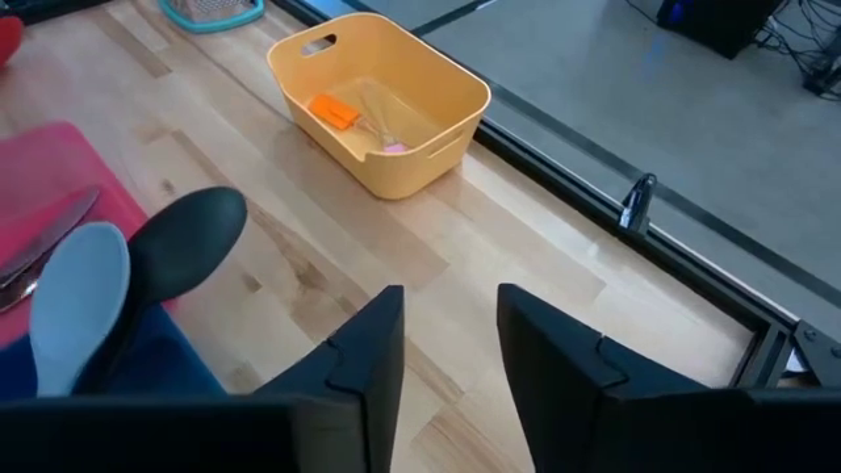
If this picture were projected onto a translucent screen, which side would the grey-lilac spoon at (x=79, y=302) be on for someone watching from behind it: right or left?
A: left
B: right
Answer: B
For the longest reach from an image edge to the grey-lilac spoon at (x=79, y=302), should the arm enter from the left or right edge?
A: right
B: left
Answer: A
